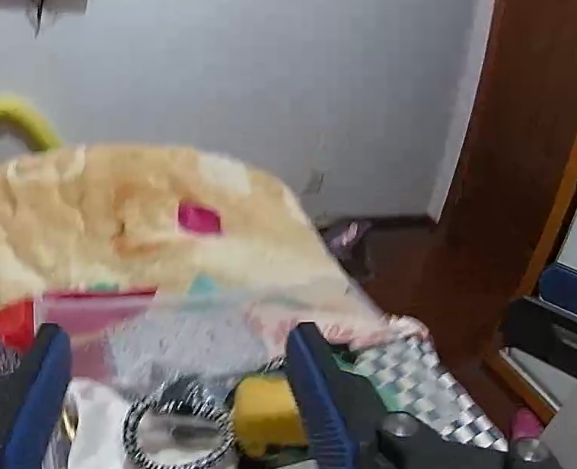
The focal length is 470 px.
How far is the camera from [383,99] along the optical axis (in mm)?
2071

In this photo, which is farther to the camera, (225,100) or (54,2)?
(225,100)

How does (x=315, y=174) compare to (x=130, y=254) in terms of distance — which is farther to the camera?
(x=315, y=174)

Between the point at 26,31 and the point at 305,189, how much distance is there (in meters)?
1.328

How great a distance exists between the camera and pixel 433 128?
2.340 m

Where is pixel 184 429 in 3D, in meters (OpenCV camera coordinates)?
(-0.056, 0.114, 0.250)

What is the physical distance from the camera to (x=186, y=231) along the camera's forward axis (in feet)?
2.558

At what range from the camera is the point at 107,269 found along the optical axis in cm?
67.1

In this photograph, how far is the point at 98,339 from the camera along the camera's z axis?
1.028ft

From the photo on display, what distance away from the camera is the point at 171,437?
240 mm

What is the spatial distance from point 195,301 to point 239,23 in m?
1.467

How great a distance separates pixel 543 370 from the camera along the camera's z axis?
1.368m

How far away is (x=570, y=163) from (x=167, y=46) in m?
1.374

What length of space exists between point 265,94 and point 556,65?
138.0 cm

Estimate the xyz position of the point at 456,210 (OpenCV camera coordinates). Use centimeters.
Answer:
(93.2, -12.1, 246.2)

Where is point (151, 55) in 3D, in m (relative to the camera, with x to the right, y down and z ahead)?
(-0.448, -0.613, 1.466)

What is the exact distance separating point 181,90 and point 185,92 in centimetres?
1.6

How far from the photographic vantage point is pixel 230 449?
0.789 ft

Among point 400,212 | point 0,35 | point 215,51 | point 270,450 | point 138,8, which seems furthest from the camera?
point 400,212

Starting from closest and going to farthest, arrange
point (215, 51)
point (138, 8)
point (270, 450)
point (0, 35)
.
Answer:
point (270, 450) < point (0, 35) < point (138, 8) < point (215, 51)

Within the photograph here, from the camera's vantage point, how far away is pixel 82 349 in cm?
31.0

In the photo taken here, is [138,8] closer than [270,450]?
No

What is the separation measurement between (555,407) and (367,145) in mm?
1404
